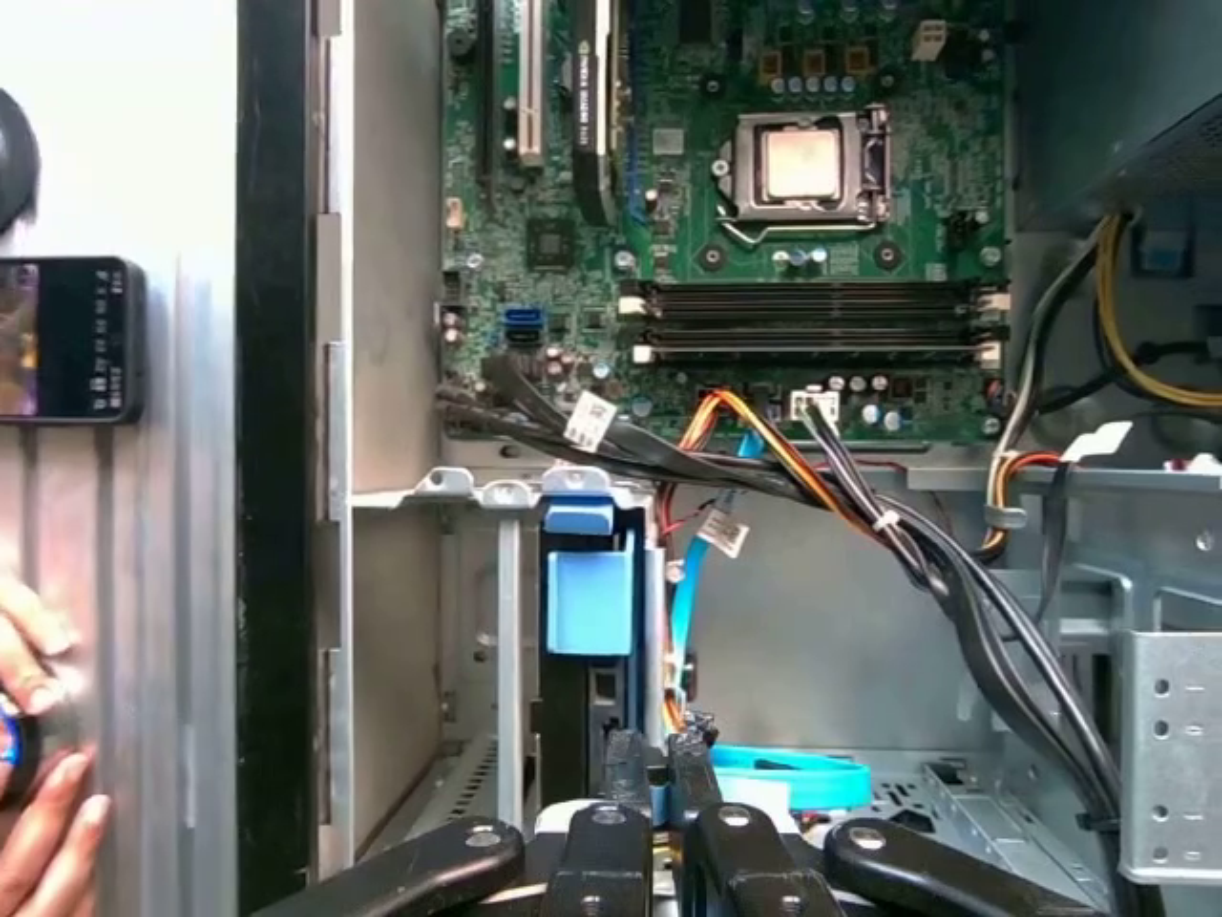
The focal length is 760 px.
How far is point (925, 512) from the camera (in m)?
0.332
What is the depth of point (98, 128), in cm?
36.5
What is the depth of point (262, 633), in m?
0.179
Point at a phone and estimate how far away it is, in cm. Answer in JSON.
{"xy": [69, 310], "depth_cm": 35.3}
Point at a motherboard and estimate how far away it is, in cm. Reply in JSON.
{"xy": [745, 195], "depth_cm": 32.3}
